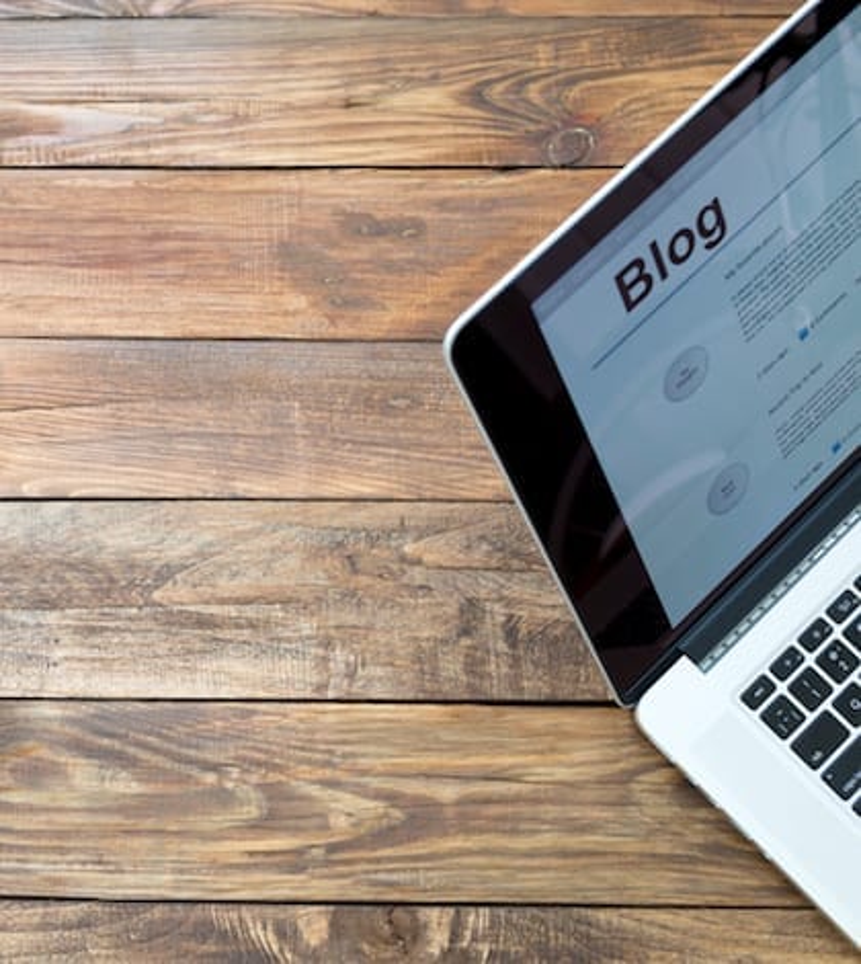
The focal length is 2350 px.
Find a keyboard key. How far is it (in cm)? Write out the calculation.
Position in the image: (821, 739)
Edge pixels: (802, 757), (839, 720)
Size in pixels = sqrt((839 - 802)^2 + (757 - 720)^2) = 52 px
True size: about 2.4 cm
Depth = focal length * true size / size in pixels = 2350 * 2.4 / 52 = 108.5 cm
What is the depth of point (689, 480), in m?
1.03
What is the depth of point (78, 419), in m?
1.24
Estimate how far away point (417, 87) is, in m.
1.32
